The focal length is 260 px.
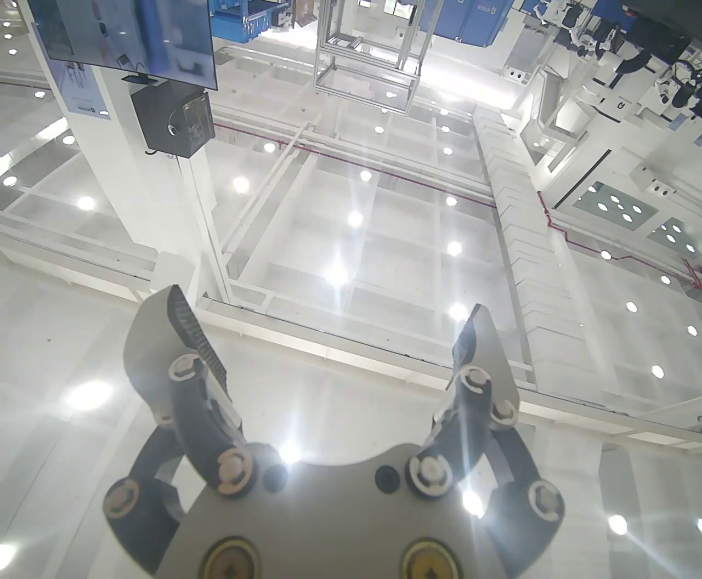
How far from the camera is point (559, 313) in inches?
116.28

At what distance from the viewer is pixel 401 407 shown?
2800 mm

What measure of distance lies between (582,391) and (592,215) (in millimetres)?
4229

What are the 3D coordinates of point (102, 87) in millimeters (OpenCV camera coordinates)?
(-1087, -952, 1098)

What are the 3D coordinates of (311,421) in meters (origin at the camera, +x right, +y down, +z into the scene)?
(-0.259, 1.290, 2.616)

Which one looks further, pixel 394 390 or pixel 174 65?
pixel 394 390

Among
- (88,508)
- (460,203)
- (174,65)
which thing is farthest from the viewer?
(460,203)

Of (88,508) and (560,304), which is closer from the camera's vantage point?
(88,508)

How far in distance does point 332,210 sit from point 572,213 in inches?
186.63

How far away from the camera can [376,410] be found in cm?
277.1

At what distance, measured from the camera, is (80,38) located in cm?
89.2

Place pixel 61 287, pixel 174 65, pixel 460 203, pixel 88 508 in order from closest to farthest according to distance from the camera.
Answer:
pixel 174 65 < pixel 88 508 < pixel 61 287 < pixel 460 203

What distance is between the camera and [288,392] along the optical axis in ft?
8.996

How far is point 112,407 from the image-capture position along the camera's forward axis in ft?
7.833

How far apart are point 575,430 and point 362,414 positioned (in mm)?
2171

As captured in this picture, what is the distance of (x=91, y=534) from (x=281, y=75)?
7929mm

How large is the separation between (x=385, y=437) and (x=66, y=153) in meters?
6.048

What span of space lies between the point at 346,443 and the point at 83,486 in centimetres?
233.0

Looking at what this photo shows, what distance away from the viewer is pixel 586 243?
473.1 centimetres

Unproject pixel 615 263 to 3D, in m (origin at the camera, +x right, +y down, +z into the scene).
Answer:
(5.190, -0.550, 4.558)

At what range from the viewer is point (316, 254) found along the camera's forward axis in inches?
141.45

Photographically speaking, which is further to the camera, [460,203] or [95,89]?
[460,203]

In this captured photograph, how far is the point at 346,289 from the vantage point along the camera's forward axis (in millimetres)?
3189
